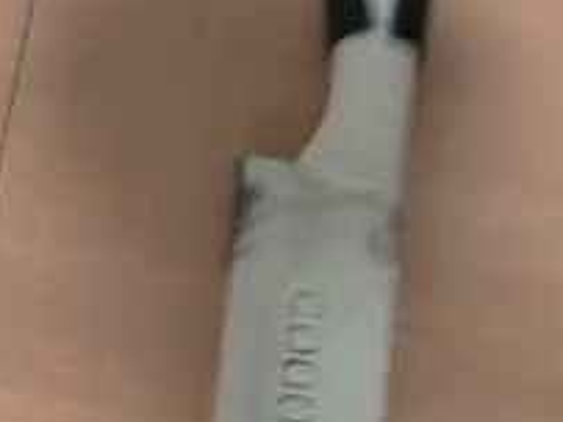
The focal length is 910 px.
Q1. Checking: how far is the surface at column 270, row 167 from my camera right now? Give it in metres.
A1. In camera coordinates, the surface at column 270, row 167 has a depth of 0.266 metres.

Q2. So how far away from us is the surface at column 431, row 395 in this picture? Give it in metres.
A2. The surface at column 431, row 395 has a depth from the camera of 0.251 metres.

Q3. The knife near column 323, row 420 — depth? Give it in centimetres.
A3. In camera coordinates, the knife near column 323, row 420 has a depth of 23.4 centimetres.

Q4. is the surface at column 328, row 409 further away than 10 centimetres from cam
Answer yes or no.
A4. Yes.

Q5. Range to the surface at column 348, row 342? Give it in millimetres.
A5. The distance between the lens and the surface at column 348, row 342 is 240 millimetres.

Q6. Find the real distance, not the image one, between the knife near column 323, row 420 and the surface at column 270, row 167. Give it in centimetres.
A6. The real-world distance between the knife near column 323, row 420 and the surface at column 270, row 167 is approximately 7.5 centimetres.

